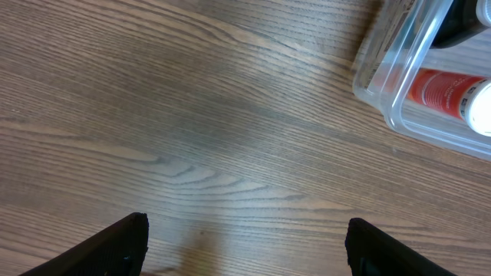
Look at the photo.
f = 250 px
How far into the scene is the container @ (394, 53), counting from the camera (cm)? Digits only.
18.9

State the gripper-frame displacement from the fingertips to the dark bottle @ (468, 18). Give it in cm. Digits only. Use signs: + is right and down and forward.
14.9, -7.2, 11.4

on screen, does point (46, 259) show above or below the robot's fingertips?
below

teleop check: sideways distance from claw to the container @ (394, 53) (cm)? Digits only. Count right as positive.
11.4

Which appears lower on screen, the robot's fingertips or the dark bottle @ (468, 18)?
the robot's fingertips

